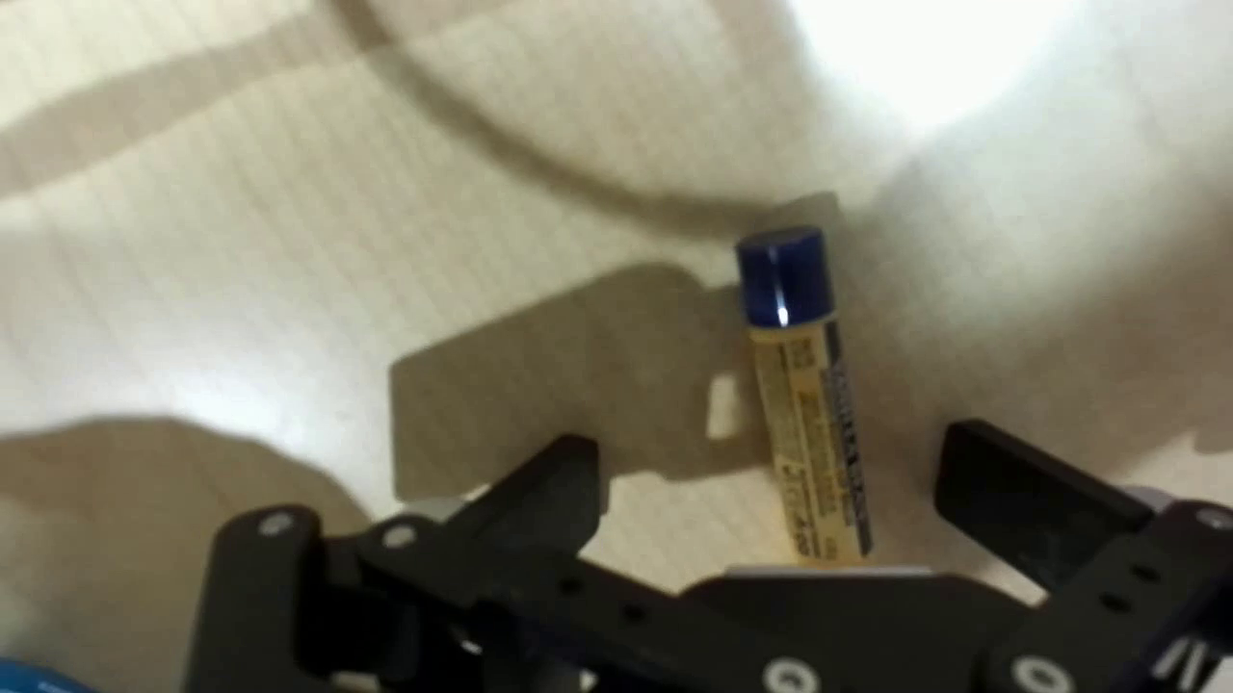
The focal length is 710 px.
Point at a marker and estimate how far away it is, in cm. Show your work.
Position in the image: (808, 433)
Opposite edges: (762, 406), (849, 391)
Size in the image = √((849 - 762)² + (406 - 391)²) = 88 px
Actual size ≈ 1.5 cm
Depth = focal length · actual size / size in the image = 710 · 1.5 / 88 = 12.1 cm
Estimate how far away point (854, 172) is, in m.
0.130
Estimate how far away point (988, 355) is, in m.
0.141
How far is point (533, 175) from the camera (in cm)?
12.6
